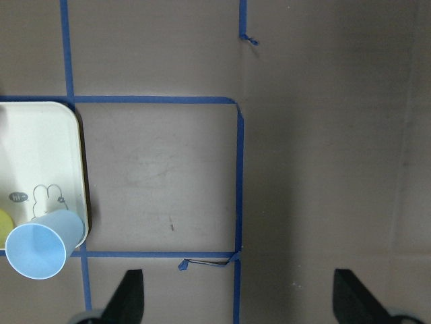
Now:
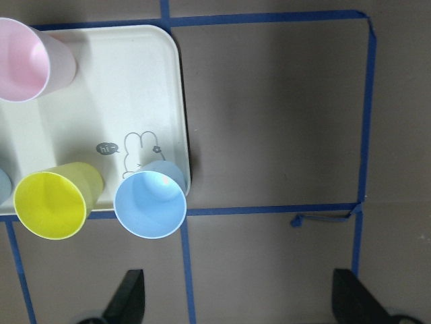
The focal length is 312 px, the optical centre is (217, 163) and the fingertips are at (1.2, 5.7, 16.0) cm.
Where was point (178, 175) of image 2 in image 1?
[74, 222]
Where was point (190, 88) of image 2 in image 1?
[91, 151]
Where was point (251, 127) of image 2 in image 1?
[143, 185]
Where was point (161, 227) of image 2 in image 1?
[48, 269]
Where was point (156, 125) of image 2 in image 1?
[60, 180]
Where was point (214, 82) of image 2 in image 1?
[111, 147]
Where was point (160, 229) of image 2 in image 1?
[47, 271]
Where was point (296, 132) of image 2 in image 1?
[182, 191]
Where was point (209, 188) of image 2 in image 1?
[107, 234]
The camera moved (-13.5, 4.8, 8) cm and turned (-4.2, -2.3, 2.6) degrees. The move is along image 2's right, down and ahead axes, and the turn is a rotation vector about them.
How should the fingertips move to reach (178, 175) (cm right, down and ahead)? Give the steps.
Match in image 1: (74, 222)
Lens distortion: small
Corrected for the turn = (74, 222) rotated by (4.2, 2.3, -2.6) degrees = (93, 204)
Parallax in x = 93 - 178 = -85 px
Pixels from centre = 93 - 217 = -124 px
Depth = (focal length * move right - pixels from centre * move ahead) / parallax = (312 * (-13.5) - (-124) * 8) / (-85) = (-4212 - (-992)) / (-85) = -3220 / (-85) = 37.9 cm
Right of the camera = (x - centre x) * depth / focal length = (178 - 217) * 37.9 / 312 = -4.7 cm
Down from the camera = (y - centre y) * depth / focal length = (175 - 163) * 37.9 / 312 = 1.5 cm
Offset = (right, down, depth) - fingertips = (-4.7, 1.5, 37.9) - (1.2, 5.7, 16.0) = (-5.9, -4.2, 21.9) cm
Between the fingers? no
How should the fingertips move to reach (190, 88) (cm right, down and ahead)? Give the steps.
Match in image 1: (91, 151)
Lens distortion: small
Corrected for the turn = (91, 151) rotated by (4.2, 2.3, -2.6) degrees = (104, 134)
Parallax in x = 104 - 190 = -86 px
Pixels from centre = 104 - 217 = -113 px
Depth = (focal length * move right - pixels from centre * move ahead) / parallax = (312 * (-13.5) - (-113) * 8) / (-86) = (-4212 - (-904)) / (-86) = -3308 / (-86) = 38.5 cm
Right of the camera = (x - centre x) * depth / focal length = (190 - 217) * 38.5 / 312 = -3.3 cm
Down from the camera = (y - centre y) * depth / focal length = (88 - 163) * 38.5 / 312 = -9.3 cm
Offset = (right, down, depth) - fingertips = (-3.3, -9.3, 38.5) - (1.2, 5.7, 16.0) = (-4.5, -15.0, 22.5) cm
Between the fingers? no
